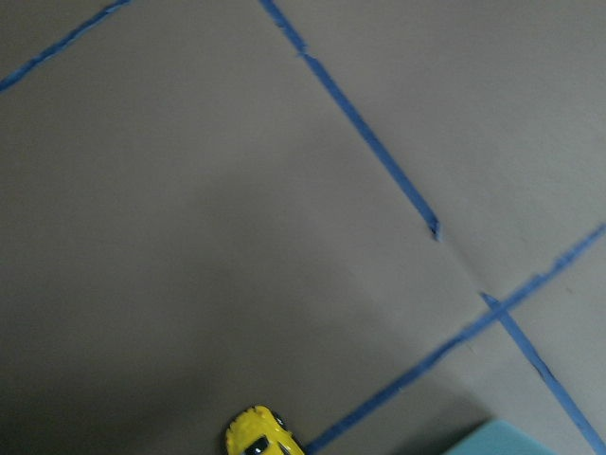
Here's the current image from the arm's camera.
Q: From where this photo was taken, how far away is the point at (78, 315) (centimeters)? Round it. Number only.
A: 37
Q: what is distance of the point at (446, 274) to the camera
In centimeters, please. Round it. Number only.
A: 37
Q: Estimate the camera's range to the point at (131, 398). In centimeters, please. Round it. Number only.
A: 36
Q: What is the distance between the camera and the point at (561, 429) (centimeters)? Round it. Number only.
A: 36
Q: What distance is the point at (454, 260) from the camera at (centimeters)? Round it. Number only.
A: 37
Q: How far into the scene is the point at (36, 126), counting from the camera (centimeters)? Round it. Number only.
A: 37
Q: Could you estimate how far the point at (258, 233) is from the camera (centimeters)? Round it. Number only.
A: 37
